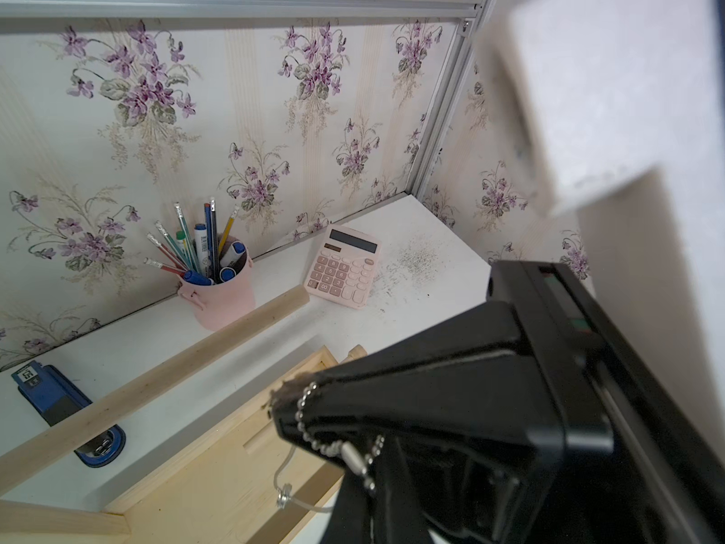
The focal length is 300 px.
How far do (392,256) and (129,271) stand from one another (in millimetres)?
454

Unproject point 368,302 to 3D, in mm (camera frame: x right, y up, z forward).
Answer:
(12, -54, 579)

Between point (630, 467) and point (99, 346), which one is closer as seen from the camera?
point (630, 467)

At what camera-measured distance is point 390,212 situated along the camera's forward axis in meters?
0.747

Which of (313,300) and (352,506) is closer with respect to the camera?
(352,506)

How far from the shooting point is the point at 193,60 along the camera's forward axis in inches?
14.19

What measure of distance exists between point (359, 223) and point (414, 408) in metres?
0.643

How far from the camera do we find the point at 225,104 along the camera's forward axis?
414 millimetres

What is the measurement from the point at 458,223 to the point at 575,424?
0.779m

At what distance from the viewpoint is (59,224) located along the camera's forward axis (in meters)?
0.378

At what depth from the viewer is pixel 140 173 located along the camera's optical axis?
0.400 meters

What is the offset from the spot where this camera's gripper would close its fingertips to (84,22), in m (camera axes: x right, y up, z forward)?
(-0.260, 0.264, 0.195)

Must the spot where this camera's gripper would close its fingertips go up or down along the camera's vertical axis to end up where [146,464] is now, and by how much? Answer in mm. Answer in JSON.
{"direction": "down", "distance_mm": 168}

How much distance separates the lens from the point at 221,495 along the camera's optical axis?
0.375 m

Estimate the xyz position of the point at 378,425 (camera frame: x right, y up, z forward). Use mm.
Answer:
(4, -38, 80)

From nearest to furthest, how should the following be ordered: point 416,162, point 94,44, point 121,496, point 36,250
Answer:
point 94,44 → point 121,496 → point 36,250 → point 416,162

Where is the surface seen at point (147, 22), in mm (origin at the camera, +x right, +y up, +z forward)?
(-217, 237, 316)

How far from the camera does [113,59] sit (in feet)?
1.047

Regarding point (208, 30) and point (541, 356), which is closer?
point (541, 356)

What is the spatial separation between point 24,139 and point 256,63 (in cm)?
25.3

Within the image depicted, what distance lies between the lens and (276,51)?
41.2 centimetres

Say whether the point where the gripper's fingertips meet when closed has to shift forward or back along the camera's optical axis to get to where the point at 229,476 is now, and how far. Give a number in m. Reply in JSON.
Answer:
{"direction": "forward", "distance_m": 0.293}

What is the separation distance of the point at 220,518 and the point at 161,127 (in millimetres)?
441

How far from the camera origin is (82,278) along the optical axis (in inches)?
17.03

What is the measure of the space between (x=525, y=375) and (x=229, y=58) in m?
0.458

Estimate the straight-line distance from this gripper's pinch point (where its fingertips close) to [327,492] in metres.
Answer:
0.350

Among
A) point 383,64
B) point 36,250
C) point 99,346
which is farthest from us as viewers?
point 383,64
